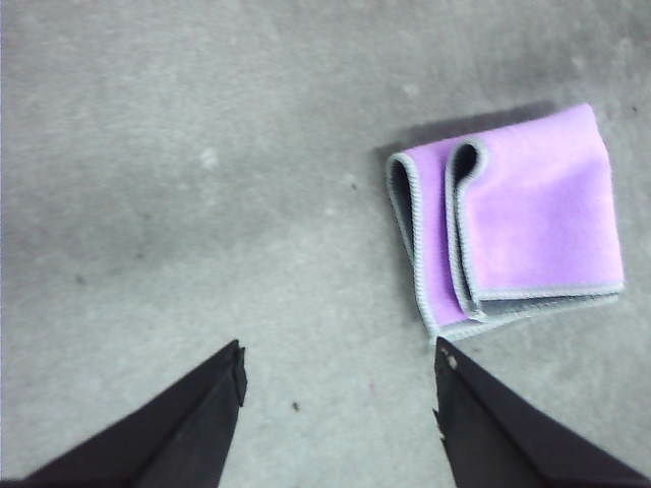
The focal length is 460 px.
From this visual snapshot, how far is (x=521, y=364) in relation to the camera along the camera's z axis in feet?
0.95

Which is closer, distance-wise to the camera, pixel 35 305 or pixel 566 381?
pixel 35 305

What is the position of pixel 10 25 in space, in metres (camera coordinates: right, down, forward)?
(-0.159, -0.106, 0.223)

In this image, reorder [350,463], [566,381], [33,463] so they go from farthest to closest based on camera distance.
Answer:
[566,381] → [350,463] → [33,463]

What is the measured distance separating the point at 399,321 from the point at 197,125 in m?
0.16

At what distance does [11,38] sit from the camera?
22.3cm

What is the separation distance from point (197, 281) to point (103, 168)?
7.2 cm

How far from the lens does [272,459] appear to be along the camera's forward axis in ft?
0.80

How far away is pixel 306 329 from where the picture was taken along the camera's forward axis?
0.25 meters

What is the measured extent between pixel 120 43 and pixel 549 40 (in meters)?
0.27

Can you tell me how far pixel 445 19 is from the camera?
0.956ft

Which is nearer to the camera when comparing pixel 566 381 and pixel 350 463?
pixel 350 463

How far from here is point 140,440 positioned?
0.257 feet

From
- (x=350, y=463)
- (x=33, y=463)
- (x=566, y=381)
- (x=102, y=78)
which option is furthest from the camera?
(x=566, y=381)

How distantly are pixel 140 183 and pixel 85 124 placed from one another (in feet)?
0.12

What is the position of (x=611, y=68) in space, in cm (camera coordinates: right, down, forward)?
(19.2, -12.3, 32.5)

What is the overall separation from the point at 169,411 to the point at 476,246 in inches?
8.45

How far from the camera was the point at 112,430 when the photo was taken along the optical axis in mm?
82

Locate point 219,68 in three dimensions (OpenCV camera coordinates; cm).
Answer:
(-6.4, -9.4, 25.0)

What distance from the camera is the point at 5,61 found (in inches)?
8.72

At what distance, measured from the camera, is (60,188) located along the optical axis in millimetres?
224

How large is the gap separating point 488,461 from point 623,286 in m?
0.26

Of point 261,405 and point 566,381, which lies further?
point 566,381
